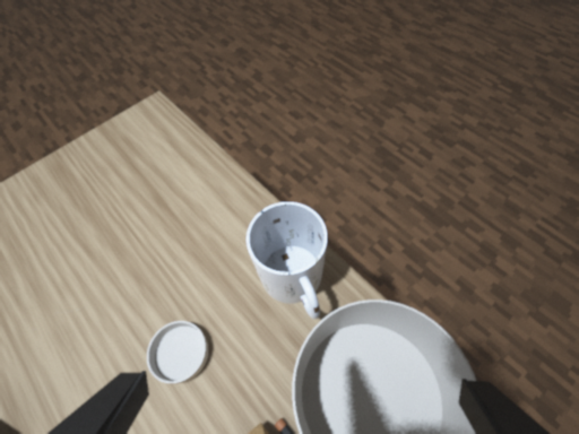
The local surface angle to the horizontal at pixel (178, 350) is 0°.
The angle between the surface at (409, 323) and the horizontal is 87°.
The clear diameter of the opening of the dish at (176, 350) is 6.5 cm.
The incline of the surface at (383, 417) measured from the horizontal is 0°.
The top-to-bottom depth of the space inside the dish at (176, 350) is 1.7 cm.
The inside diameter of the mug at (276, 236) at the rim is 8.0 cm.
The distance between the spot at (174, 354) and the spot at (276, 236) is 19.0 cm.
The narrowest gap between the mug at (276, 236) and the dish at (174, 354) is 9.2 cm.
